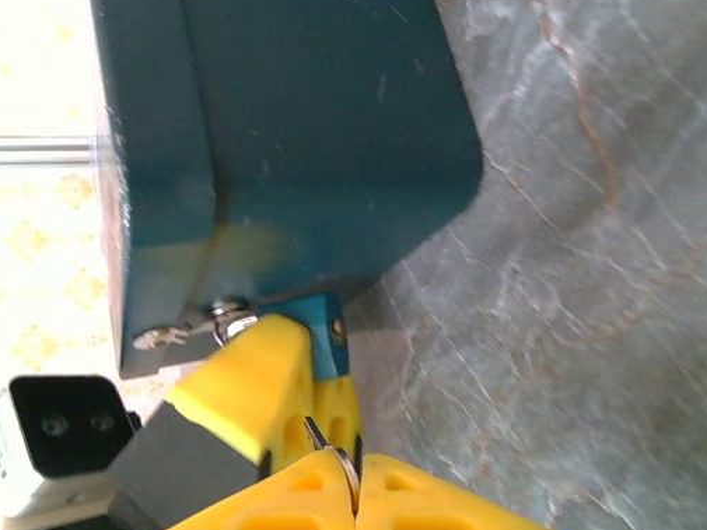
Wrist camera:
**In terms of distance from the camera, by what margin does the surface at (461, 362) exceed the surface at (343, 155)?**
3.0 cm.

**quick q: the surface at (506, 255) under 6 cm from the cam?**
No.

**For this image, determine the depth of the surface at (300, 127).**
10.2 cm.

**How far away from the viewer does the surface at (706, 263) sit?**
7.8 cm.

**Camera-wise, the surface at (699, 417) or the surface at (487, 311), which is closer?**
The surface at (699, 417).

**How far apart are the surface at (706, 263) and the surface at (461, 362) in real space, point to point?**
6.6 cm.

